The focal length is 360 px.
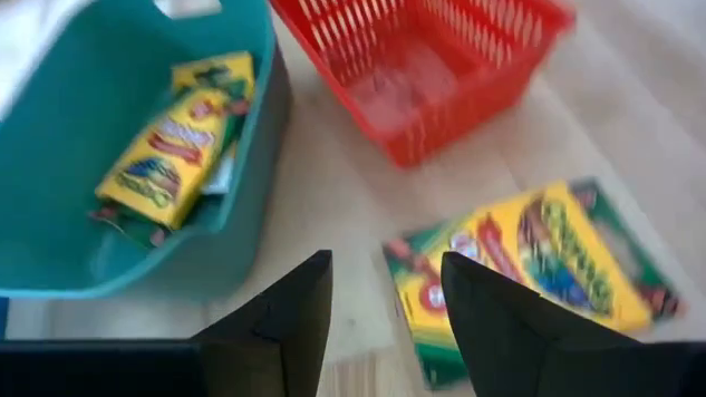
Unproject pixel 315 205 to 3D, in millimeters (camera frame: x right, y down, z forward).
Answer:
(-23, 4, 217)

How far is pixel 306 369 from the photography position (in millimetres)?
75

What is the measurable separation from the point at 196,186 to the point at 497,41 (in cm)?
20.3

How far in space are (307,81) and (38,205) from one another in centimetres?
17.9

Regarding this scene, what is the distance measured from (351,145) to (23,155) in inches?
7.24

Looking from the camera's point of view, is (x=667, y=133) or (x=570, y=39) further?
(x=570, y=39)

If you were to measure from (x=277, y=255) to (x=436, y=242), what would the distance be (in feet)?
0.29

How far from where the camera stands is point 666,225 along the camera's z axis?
0.17 meters

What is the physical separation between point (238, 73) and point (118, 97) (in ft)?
0.29

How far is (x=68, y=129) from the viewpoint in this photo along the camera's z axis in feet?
0.73

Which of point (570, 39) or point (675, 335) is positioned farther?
point (570, 39)

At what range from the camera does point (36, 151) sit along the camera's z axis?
20.4 centimetres

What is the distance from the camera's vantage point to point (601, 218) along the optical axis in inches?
6.98

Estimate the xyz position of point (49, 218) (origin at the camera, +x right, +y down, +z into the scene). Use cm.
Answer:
(-17.2, 1.1, 20.3)

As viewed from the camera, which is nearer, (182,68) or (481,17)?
(481,17)

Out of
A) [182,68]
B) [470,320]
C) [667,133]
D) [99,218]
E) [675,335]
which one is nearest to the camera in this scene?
[470,320]

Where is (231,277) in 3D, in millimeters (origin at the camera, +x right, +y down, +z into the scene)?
(-66, 42, 195)

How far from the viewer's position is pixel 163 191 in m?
0.22

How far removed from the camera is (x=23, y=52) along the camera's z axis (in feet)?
1.23

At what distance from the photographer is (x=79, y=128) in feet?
0.75

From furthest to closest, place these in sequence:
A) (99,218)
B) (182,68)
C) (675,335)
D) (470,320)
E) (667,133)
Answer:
(182,68) → (99,218) → (667,133) → (675,335) → (470,320)

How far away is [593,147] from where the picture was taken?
0.19 m

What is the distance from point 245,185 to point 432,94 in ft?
0.43
